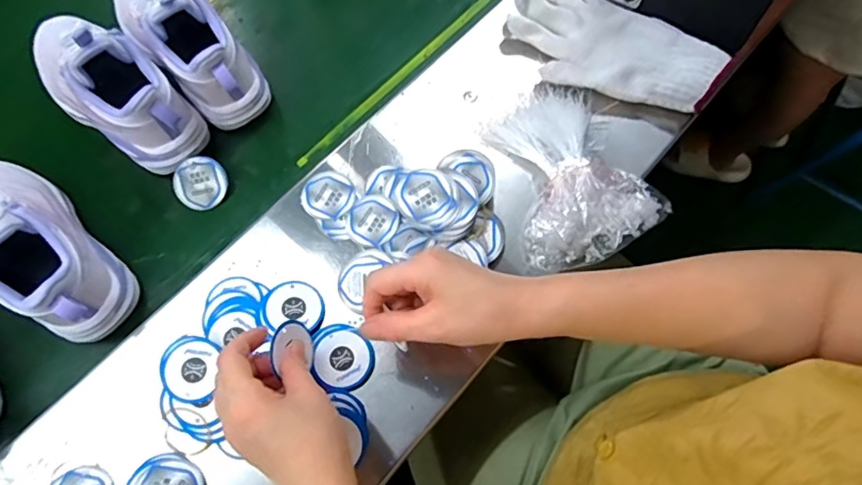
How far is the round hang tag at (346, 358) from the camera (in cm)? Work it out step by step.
Edge pixels: (342, 324), (342, 391)
Physical size parallel to the image plane ≈ 5.5 cm
Apparent size = 391 - 324 = 67 px
Focal length ≈ 520 px
Depth = focal length × physical size / apparent size = 520 × 5.5 / 67 = 42.7 cm
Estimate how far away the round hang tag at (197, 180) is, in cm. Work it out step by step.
Edge pixels: (172, 183), (229, 183)
Physical size parallel to the image plane ≈ 5.5 cm
Apparent size = 229 - 172 = 57 px
Depth = focal length × physical size / apparent size = 520 × 5.5 / 57 = 50.2 cm
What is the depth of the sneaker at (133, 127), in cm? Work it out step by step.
Edge pixels: (42, 22), (182, 162)
Physical size parallel to the image plane ≈ 18.6 cm
Apparent size = √((182 - 42)² + (162 - 22)²) = 198 px
Depth = focal length × physical size / apparent size = 520 × 18.6 / 198 = 48.8 cm
